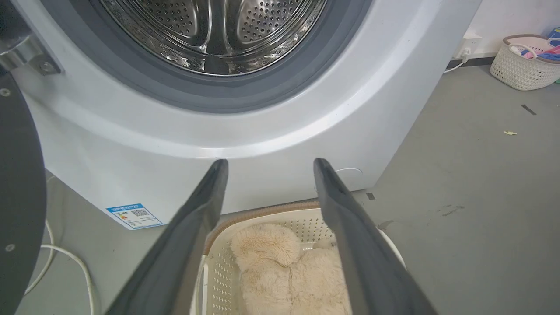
**Question:** Tell me the distance from the viewpoint to the plush laundry @ x=280, y=267.
A. 17.0 cm B. 36.5 cm
**Answer:** B

**Question:** Tell me the distance from the viewpoint to pixel x=229, y=216.
A. 52.2 cm B. 29.6 cm
**Answer:** A

**Question:** Tell me the distance from the viewpoint to pixel x=260, y=119.
A. 33.5 cm B. 51.4 cm
**Answer:** A

**Question:** Tell me the distance from the viewpoint to pixel x=510, y=54.
A. 320.8 cm B. 164.1 cm C. 83.9 cm D. 42.9 cm
**Answer:** C

**Question:** Tell me the distance from the viewpoint to pixel x=194, y=116.
A. 45.8 cm B. 31.1 cm
**Answer:** B

**Question:** Tell me the distance from the viewpoint to pixel x=171, y=67.
A. 16.3 cm B. 124.5 cm C. 32.1 cm D. 63.2 cm
**Answer:** C

**Question:** Given 100 cm, is pixel x=454, y=169 nearer the camera than that?
A. Yes B. No
**Answer:** A

**Question:** From where this photo was taken, how far away is pixel x=240, y=119?
A. 54.3 cm B. 147.3 cm C. 33.0 cm D. 89.4 cm
**Answer:** C

